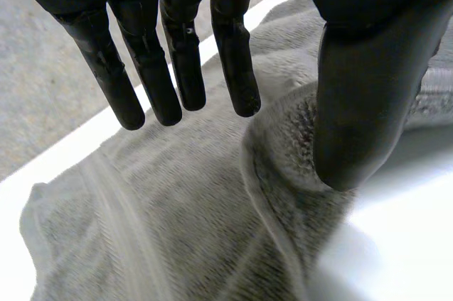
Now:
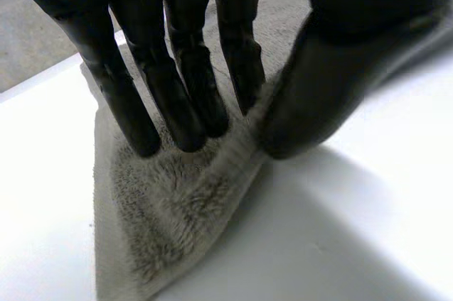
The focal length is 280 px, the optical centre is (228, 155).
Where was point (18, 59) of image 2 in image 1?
out of view
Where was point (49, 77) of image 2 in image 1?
[3, 193]
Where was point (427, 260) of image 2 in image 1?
out of view
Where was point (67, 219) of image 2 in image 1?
out of view
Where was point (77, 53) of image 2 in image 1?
[35, 159]
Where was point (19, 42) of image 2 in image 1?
out of view
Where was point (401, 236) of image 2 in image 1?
out of view
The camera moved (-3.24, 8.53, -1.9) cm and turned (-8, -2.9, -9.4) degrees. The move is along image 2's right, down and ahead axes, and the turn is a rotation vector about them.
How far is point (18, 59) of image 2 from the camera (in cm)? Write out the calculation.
Same point in image 1: out of view, so can't triangulate
Estimated depth ≈ 56.3 cm
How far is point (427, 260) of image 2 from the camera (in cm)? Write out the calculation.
Same point in image 1: out of view, so can't triangulate
Estimated depth ≈ 11.2 cm
